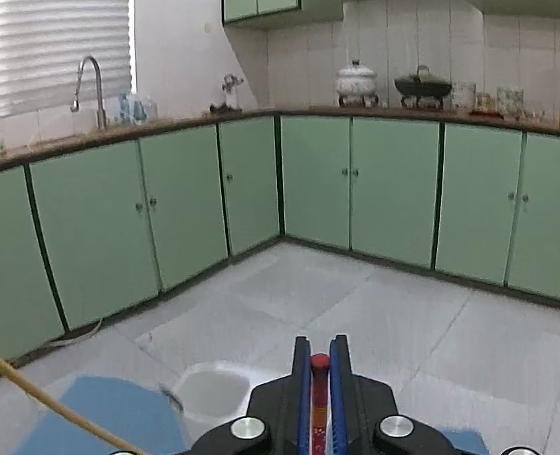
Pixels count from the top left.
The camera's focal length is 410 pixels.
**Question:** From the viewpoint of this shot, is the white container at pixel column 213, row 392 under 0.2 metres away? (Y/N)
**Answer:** N

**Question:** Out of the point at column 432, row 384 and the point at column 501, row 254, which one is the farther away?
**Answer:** the point at column 501, row 254

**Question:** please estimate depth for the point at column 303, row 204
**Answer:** 2.29 metres

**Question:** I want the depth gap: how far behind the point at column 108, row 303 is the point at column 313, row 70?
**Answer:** 1.01 metres

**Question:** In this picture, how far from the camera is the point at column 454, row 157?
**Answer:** 1.64 metres

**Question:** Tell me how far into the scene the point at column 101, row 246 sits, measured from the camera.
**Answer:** 1.55 metres

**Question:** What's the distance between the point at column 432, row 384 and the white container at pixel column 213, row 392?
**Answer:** 1.03 metres

